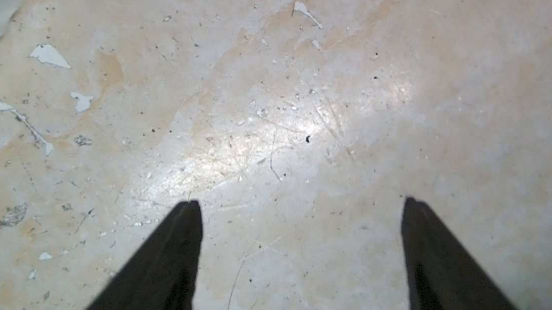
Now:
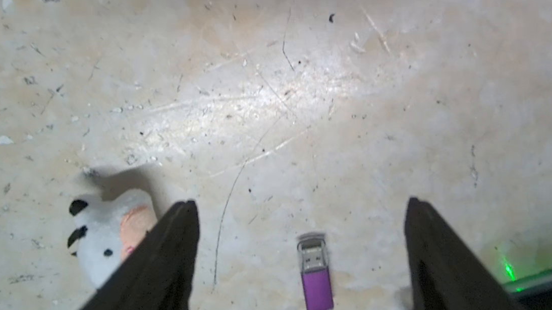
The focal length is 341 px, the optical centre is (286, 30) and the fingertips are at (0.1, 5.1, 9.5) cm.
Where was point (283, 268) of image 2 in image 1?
out of view
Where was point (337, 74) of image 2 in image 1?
[316, 181]
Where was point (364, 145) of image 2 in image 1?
[343, 235]
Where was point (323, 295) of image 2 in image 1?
out of view
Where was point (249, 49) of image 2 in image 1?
[243, 167]
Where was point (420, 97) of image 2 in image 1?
[385, 193]
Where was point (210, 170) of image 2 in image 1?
[216, 266]
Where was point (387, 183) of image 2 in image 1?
[365, 264]
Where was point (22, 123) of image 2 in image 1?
[60, 241]
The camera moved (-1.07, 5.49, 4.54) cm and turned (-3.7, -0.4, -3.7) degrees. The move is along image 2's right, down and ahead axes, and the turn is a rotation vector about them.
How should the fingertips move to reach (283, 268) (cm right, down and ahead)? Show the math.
Match in image 1: out of view, so can't triangulate
Depth ≈ 20.9 cm
Right of the camera ≈ -0.2 cm
Down from the camera ≈ 13.7 cm
Offset = (right, down, depth) − fingertips = (-0.2, 13.7, 20.9) − (0.1, 5.1, 9.5) = (-0.3, 8.6, 11.4) cm
Between the fingers? no
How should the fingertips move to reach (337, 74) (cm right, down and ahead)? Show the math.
Match in image 1: (316, 181)
Lens distortion: small, but non-square pixels can throw off triangulation
Depth ≈ 17.6 cm
Right of the camera ≈ 2.6 cm
Down from the camera ≈ 2.1 cm
Offset = (right, down, depth) − fingertips = (2.6, 2.1, 17.6) − (0.1, 5.1, 9.5) = (2.5, -3.0, 8.1) cm
Between the fingers? no
